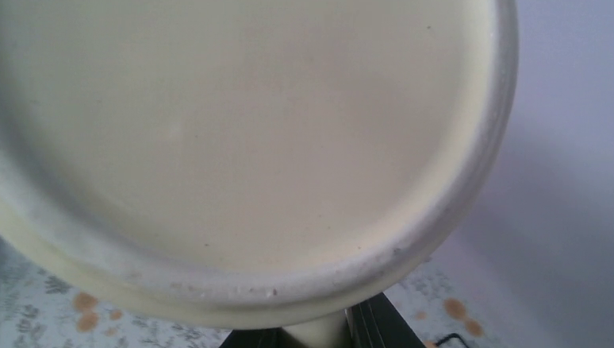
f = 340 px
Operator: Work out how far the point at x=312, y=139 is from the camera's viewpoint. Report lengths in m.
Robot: about 0.063 m
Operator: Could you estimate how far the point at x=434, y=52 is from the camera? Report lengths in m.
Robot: about 0.062 m
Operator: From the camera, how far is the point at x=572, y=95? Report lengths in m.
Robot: about 0.382 m
